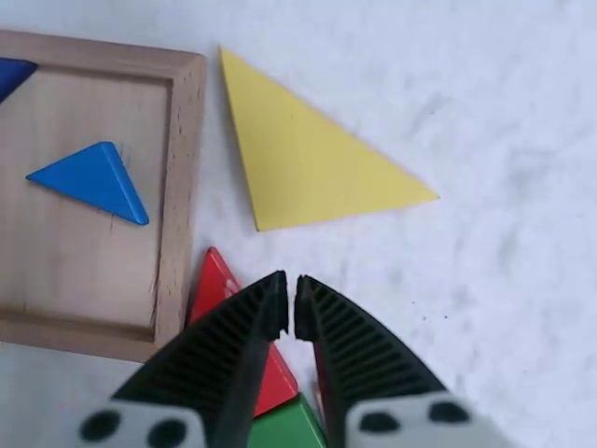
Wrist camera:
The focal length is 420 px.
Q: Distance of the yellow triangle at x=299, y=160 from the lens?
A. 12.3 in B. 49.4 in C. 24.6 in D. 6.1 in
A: D.
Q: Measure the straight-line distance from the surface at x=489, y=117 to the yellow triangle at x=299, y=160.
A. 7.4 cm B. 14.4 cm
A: A.
